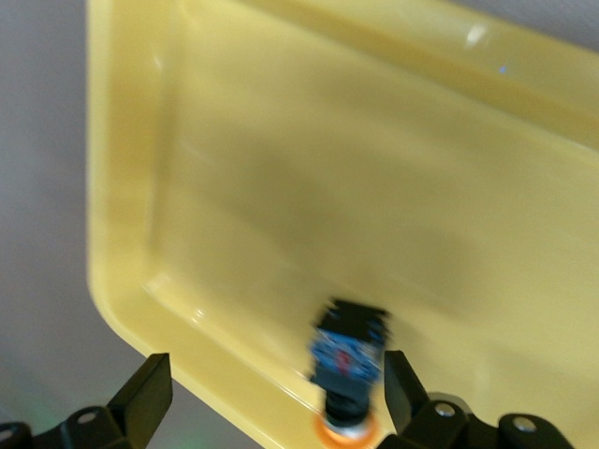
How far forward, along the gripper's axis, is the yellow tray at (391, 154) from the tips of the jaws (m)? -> approximately 0.008 m
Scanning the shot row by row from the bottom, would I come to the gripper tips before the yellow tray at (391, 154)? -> yes
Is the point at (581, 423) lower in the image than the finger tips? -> yes
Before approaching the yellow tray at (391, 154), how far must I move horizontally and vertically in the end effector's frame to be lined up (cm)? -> 5.1 cm right / 9.1 cm up
